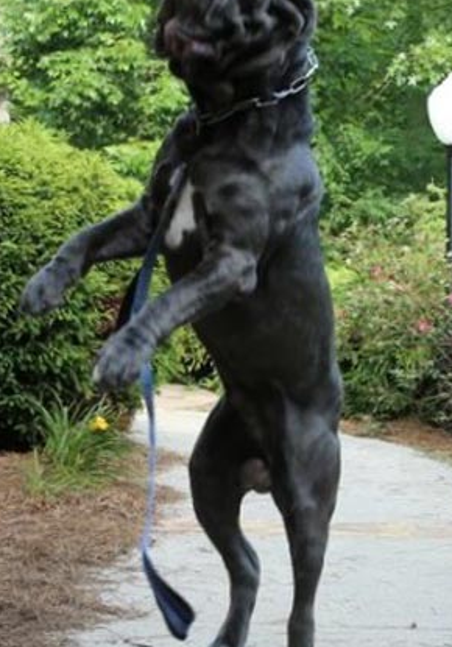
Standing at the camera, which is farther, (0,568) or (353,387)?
(353,387)

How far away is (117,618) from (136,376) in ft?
7.05

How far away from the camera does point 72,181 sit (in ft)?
25.9

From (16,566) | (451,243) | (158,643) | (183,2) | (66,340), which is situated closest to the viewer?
(183,2)

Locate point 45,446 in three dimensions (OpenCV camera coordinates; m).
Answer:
(-0.93, 0.64, 7.53)

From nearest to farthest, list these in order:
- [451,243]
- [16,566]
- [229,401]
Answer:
[229,401] → [16,566] → [451,243]

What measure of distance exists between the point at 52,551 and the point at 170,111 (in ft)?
42.4

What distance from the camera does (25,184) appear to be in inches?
305

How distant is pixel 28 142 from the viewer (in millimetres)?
8237

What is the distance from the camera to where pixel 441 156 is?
67.6 feet

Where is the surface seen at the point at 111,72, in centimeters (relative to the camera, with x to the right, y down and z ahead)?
(-144, -316, 1802)

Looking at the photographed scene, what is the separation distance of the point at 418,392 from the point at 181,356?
5.76 feet

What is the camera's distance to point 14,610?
484cm

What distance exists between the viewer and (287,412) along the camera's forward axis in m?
3.58

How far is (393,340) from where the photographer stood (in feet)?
33.2

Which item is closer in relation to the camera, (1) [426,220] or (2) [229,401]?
(2) [229,401]

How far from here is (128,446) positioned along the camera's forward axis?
25.6ft

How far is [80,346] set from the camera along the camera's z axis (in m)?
7.67

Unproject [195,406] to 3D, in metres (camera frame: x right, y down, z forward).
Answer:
(-0.23, 0.62, 10.89)

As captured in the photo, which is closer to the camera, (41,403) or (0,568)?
(0,568)

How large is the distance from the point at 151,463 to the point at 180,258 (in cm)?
53

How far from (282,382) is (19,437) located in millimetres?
4556

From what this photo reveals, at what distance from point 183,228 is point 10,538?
2.87 meters
